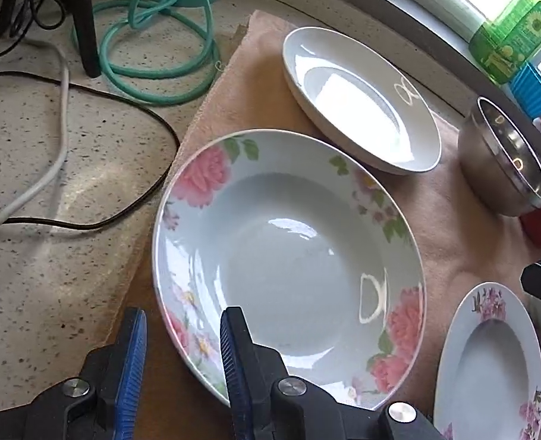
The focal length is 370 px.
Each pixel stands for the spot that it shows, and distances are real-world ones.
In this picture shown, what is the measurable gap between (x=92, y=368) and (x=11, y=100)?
256mm

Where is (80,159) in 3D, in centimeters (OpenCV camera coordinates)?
(-13.4, -4.5, 23.3)

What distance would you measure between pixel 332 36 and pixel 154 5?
0.649 feet

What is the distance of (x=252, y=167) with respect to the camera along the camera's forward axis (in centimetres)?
22.6

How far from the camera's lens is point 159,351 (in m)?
0.172

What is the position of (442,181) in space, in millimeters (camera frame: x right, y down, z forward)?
(184, -39, 356)

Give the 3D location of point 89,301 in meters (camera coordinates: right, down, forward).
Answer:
(-0.106, 0.049, 0.195)

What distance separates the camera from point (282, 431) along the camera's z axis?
6.9 centimetres

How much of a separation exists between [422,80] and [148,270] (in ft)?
1.776

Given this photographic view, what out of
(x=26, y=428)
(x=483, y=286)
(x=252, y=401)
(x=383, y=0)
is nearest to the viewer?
(x=26, y=428)

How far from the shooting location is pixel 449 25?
552 millimetres

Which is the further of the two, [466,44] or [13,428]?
[466,44]

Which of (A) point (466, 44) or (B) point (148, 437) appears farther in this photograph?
(A) point (466, 44)

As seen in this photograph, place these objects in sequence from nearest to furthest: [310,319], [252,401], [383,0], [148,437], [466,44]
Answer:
[252,401], [148,437], [310,319], [383,0], [466,44]

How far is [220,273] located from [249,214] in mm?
44

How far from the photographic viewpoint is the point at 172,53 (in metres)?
0.325

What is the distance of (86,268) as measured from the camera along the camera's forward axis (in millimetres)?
203

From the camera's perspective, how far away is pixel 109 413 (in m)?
0.065

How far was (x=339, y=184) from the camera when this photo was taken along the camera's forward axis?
25.0 cm

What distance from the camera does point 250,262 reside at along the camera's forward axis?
8.47 inches

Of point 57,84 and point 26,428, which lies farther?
point 57,84

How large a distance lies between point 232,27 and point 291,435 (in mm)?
423

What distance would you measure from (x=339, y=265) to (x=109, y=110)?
210mm
